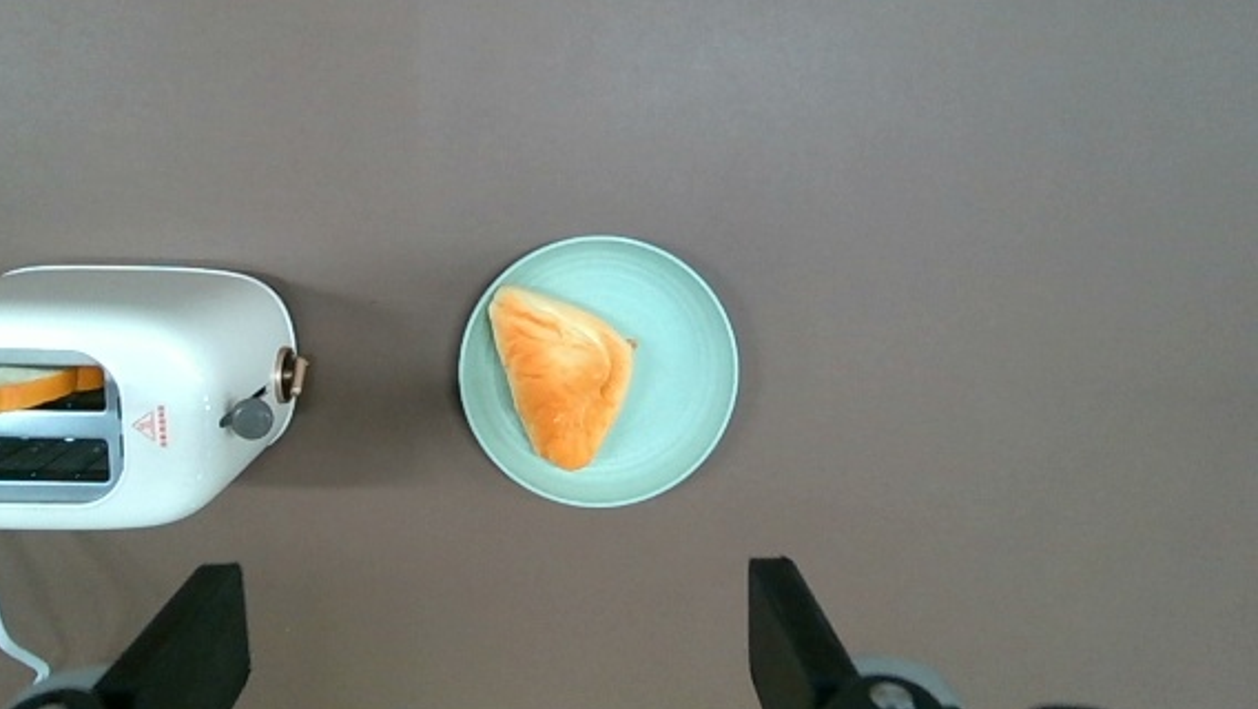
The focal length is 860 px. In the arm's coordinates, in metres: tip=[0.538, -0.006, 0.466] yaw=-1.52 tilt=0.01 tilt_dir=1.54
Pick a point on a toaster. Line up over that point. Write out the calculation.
Toaster: at (187, 348)
Spot straight below the gripper: (554, 254)
Error right in the picture ≈ -0.205 m
Error up in the picture ≈ -0.034 m
Picture right, in the arm's axes = (cos(yaw), sin(yaw)) = (cos(-1.52), sin(-1.52)) = (0.051, -0.999)
Picture up, in the arm's axes = (-sin(yaw), cos(yaw)) = (0.999, 0.051)
Move = error right × picture right + error up × picture up = -0.205 × (0.051, -0.999) + (-0.034) × (0.999, 0.051) = (-0.044, 0.203) m
Target = tip + move = (0.538, -0.006) + (-0.044, 0.203) = (0.494, 0.197) m
Distance to move = √((-0.044)² + 0.203²) = 0.208 m
Already lined up (within 0.02 m)? 0.208 ≥ 0.02, so no
